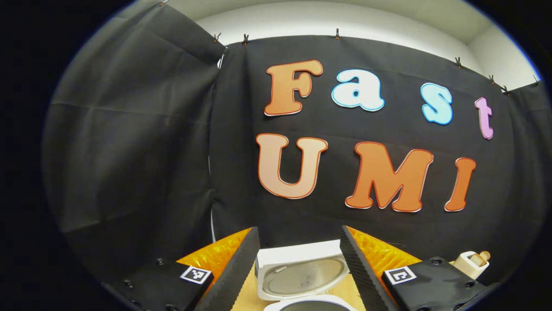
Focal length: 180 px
Checking the spot at pixel column 332, row 251 against the spot at pixel column 366, row 238, the one with less depth is the spot at pixel column 366, row 238.
As for the spot at pixel column 330, row 198 and the spot at pixel column 214, row 97, the farther away is the spot at pixel column 214, row 97.
The image puts the spot at pixel column 283, row 65 at a depth of 30.6 inches.
The image puts the spot at pixel column 295, row 113 at a depth of 29.4 inches.
The estimated distance from the spot at pixel column 305, row 90 to the spot at pixel column 214, row 97 is 19.9 inches.
The Euclidean distance from the spot at pixel column 366, row 238 to the spot at pixel column 330, row 198 measures 23.9 inches.
